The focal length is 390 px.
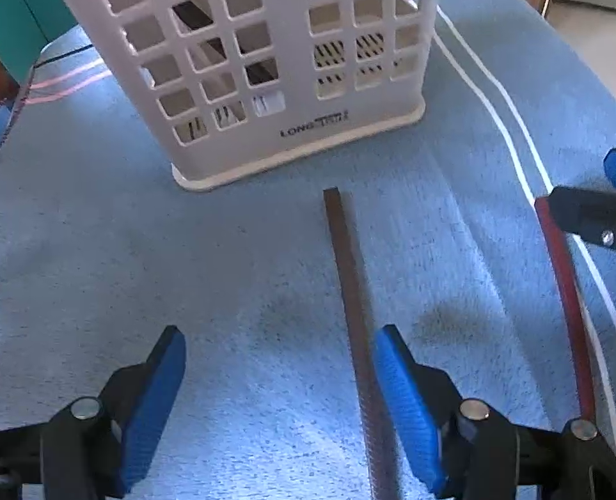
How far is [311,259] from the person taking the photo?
0.16 meters

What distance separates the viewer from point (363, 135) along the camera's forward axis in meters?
0.18

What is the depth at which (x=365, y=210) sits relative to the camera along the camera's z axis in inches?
6.52

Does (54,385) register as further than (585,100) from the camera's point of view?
No

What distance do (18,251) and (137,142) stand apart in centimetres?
8.8

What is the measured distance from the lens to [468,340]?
137mm

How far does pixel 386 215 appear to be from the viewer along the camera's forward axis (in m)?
0.16

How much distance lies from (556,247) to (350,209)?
9.4 cm

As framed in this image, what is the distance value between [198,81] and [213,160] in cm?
4.5

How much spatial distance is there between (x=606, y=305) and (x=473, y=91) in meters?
0.13

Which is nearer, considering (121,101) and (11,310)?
(11,310)

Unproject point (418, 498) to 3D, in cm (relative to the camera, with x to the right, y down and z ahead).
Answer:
(4.0, 8.6, 11.3)

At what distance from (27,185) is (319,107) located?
0.17m

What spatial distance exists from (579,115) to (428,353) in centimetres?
15.9

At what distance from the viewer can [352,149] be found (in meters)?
0.18

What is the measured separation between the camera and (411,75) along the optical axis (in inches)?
6.42

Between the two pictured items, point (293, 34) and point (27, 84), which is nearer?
point (293, 34)

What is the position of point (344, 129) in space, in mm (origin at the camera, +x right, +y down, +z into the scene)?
(18, -57, 181)

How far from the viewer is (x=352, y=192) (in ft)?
0.56

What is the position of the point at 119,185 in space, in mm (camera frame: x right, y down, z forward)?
(-95, -32, 180)

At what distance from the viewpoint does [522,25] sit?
0.667 feet

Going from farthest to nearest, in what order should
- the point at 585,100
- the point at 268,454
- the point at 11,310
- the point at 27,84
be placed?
the point at 27,84 → the point at 585,100 → the point at 11,310 → the point at 268,454

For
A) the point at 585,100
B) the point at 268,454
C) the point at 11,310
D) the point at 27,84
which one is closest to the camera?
the point at 268,454
